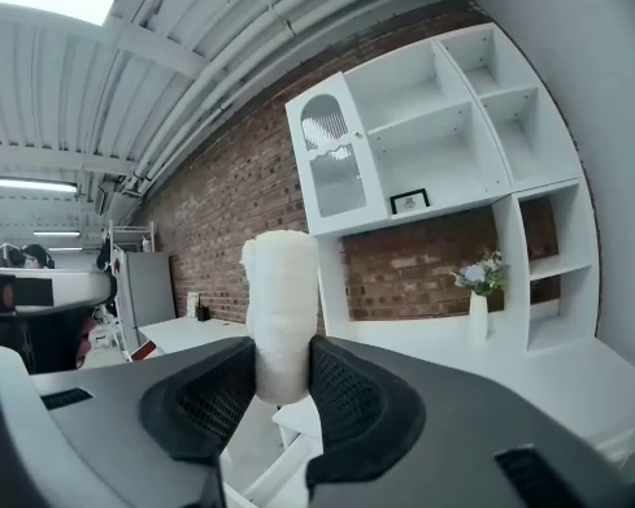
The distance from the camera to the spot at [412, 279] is 89 centimetres.
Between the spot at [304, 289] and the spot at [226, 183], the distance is 165 centimetres.
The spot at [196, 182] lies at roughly 167 centimetres from the camera.
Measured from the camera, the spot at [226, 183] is 145 centimetres away.
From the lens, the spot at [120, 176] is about 199 centimetres away.
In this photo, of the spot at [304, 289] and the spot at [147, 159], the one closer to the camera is the spot at [304, 289].
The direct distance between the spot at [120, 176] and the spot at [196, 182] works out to 193 centimetres.
